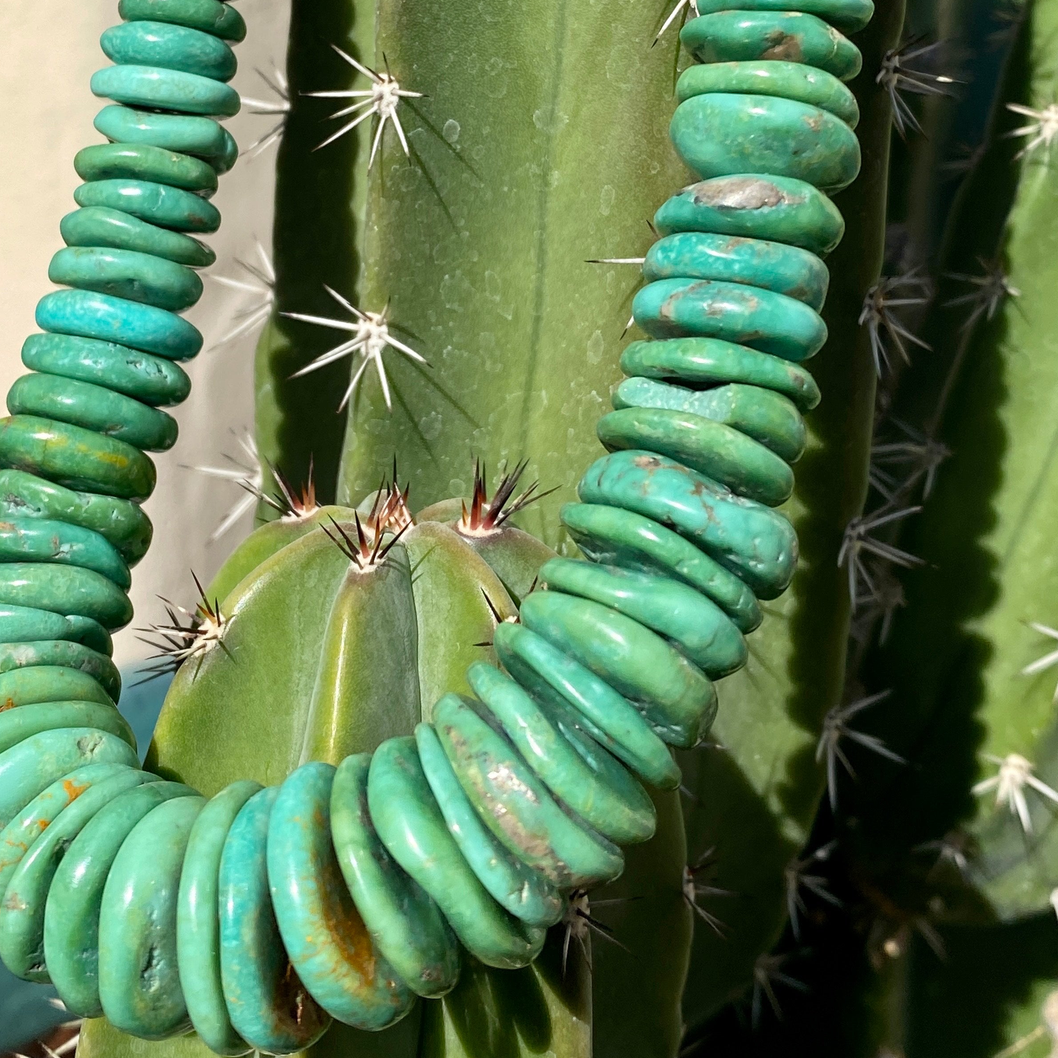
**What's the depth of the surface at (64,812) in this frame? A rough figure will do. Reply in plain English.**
The range from the camera to the surface at (64,812) is 20 centimeters.

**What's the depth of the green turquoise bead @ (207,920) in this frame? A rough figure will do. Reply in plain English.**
The range from the camera to the green turquoise bead @ (207,920) is 19 centimeters.

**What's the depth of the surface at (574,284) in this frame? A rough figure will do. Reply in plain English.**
The range from the camera to the surface at (574,284) is 25 centimeters.

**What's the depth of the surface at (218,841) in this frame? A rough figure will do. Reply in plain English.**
The range from the camera to the surface at (218,841) is 19 centimeters.

